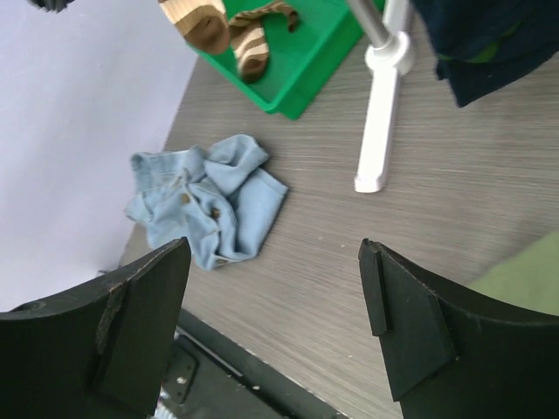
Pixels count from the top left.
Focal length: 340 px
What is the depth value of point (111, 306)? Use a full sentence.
From the lens, point (111, 306) is about 8.3 cm away.

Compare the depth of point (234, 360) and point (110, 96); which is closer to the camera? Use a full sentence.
In the depth comparison of point (234, 360) and point (110, 96), the closer one is point (234, 360).

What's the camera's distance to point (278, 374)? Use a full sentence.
The distance between the lens and point (278, 374) is 43.0 cm.

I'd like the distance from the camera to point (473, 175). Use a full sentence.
Relative to the camera, point (473, 175) sits at a depth of 34.7 cm.

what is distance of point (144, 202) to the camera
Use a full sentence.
The camera's distance to point (144, 202) comes out to 59.7 cm.

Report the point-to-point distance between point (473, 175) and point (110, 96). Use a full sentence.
The distance separating point (473, 175) and point (110, 96) is roughly 70.7 cm.

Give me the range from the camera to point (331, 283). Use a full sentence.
Along the camera's viewing axis, point (331, 283) is 41.1 cm out.

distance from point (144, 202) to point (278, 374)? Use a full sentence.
The estimated distance from point (278, 374) to point (144, 202) is 36.3 cm.

